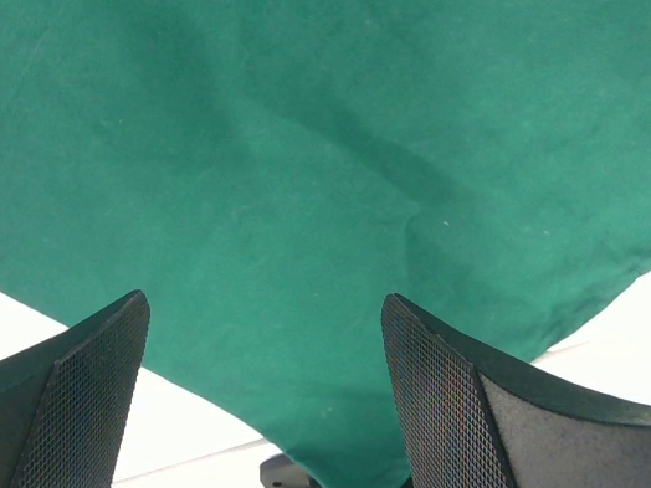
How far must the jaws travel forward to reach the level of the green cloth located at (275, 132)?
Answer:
about 3.5 inches
